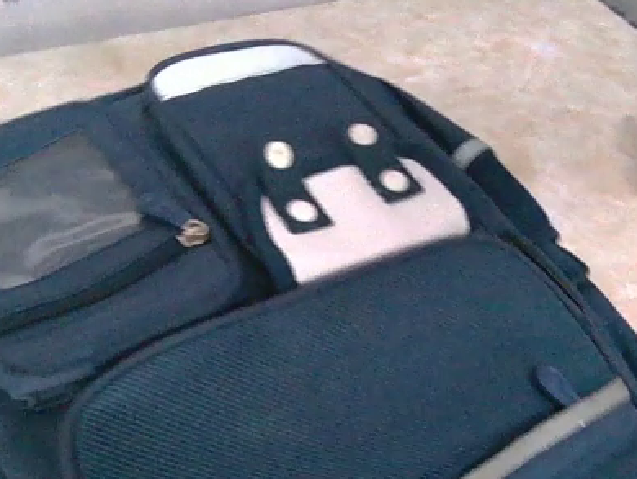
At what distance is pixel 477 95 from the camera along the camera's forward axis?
1.956ft

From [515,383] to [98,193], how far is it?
224mm

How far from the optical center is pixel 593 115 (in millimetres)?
608

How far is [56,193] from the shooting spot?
0.33 metres

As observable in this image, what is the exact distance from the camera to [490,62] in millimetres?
636

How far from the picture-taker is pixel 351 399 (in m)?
0.25

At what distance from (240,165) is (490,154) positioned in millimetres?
161

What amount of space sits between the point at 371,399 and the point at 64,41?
17.43 inches

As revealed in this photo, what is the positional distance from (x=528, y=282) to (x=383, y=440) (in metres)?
0.12

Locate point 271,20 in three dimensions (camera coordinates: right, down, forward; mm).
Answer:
(-43, -201, 617)

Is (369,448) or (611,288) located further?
(611,288)

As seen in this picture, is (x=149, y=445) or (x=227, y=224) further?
(x=227, y=224)

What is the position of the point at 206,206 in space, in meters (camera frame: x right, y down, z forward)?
(-0.057, -0.016, 0.330)

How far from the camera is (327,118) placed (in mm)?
385

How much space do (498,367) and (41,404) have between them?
190 millimetres

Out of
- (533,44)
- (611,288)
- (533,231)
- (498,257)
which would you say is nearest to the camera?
(498,257)

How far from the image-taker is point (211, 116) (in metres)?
0.37

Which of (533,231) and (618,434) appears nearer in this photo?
(618,434)

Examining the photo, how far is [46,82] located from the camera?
508 mm

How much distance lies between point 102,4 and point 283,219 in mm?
333

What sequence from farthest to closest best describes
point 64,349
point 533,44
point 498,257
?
point 533,44
point 498,257
point 64,349

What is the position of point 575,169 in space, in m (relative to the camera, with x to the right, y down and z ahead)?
(0.217, -0.058, 0.551)

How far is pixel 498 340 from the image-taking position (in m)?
0.28
